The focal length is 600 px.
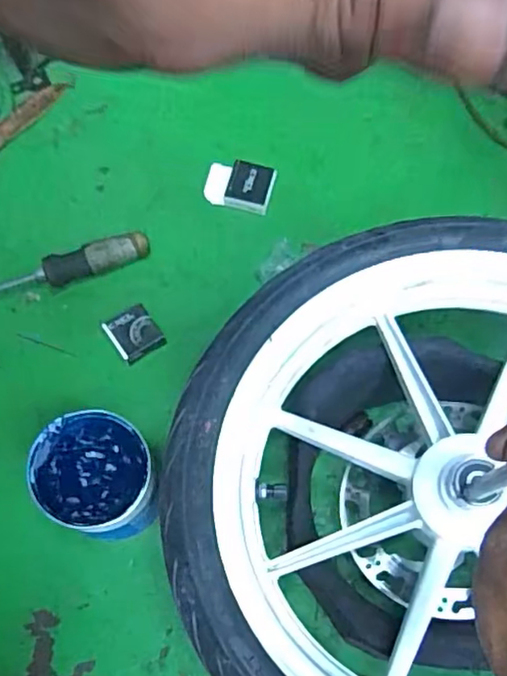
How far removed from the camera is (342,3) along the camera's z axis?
0.11m

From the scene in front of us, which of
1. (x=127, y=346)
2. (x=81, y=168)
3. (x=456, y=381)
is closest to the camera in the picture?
(x=456, y=381)

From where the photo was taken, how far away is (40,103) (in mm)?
781

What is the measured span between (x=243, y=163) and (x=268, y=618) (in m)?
0.50

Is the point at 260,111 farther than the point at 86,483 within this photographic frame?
Yes

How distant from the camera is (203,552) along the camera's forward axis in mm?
403

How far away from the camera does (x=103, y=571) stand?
0.55m

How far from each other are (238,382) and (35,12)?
0.35 m

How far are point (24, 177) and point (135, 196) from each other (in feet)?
0.40

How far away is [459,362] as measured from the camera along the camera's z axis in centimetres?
50.7

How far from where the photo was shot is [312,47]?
121 millimetres

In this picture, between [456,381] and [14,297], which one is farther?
[14,297]

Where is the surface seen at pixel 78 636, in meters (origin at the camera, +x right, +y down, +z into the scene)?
(-0.166, 0.279, 0.517)

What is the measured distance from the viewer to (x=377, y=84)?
74.6cm

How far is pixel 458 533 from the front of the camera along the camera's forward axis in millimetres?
420

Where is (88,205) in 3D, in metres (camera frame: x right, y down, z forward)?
(-0.177, -0.129, 0.723)

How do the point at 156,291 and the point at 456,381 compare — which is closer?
the point at 456,381

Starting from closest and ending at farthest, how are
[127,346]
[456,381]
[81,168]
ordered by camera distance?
[456,381], [127,346], [81,168]

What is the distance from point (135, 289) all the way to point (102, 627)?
1.137 feet

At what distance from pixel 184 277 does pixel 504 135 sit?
0.40m

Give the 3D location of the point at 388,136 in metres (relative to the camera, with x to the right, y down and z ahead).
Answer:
(0.154, -0.210, 0.744)

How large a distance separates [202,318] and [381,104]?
1.048ft

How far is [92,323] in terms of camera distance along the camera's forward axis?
0.66 m
